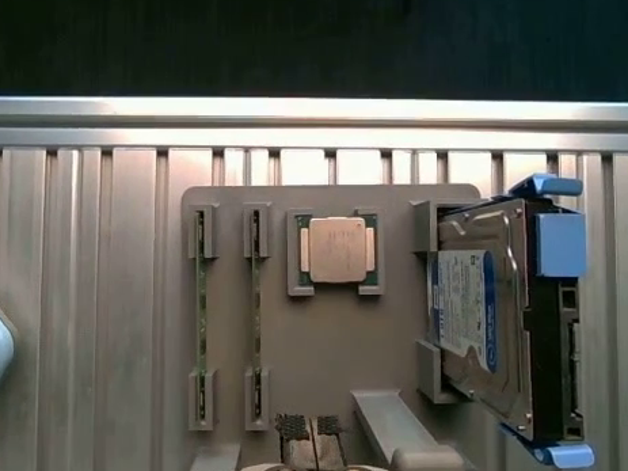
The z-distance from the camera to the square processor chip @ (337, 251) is 357 millimetres.
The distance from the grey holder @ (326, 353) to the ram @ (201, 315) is 89 millimetres.
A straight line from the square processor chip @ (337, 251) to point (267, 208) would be 54 millimetres long.
